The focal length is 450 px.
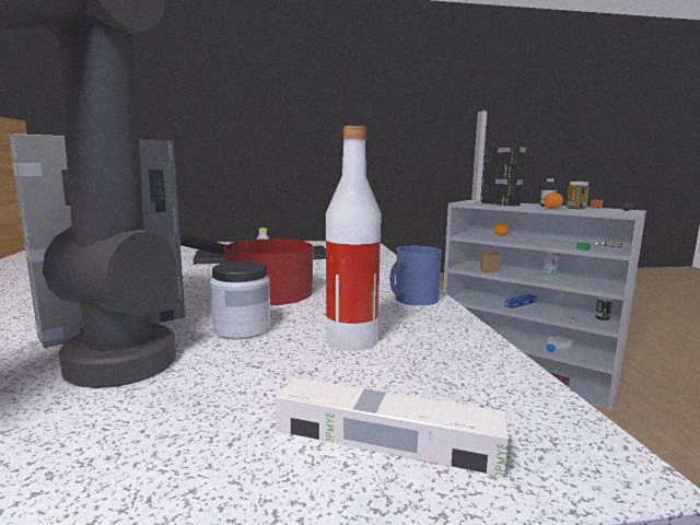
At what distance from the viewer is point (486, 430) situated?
0.379m

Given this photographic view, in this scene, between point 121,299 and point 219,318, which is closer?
point 121,299

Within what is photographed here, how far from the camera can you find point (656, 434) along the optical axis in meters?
1.872

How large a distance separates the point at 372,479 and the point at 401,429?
0.159 ft

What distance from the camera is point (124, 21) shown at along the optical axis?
0.471 metres

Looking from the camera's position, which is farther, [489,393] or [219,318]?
[219,318]

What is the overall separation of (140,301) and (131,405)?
0.116 m

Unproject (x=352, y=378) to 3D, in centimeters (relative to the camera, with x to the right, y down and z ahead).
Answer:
(0.3, 14.0, 54.6)

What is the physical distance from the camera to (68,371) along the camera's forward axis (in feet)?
1.694

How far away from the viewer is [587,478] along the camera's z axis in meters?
0.377

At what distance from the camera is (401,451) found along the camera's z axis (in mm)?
400

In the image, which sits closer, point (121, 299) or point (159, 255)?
point (121, 299)

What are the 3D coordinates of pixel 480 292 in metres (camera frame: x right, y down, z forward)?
(0.750, 0.173, 2.598)

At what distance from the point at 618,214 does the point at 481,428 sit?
6.122ft

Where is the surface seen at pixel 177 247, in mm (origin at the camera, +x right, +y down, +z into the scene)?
(-275, -24, 723)

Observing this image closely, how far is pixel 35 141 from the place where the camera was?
576 millimetres

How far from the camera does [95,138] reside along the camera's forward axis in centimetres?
48.6

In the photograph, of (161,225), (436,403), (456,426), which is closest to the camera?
(456,426)

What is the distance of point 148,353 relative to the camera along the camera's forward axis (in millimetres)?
532

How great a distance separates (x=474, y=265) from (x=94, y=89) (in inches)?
88.60

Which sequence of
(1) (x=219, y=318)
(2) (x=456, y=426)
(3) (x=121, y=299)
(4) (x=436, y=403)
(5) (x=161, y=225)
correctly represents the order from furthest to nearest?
1. (5) (x=161, y=225)
2. (1) (x=219, y=318)
3. (3) (x=121, y=299)
4. (4) (x=436, y=403)
5. (2) (x=456, y=426)

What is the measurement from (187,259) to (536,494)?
1.029 meters

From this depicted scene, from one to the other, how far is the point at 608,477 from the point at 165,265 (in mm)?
508
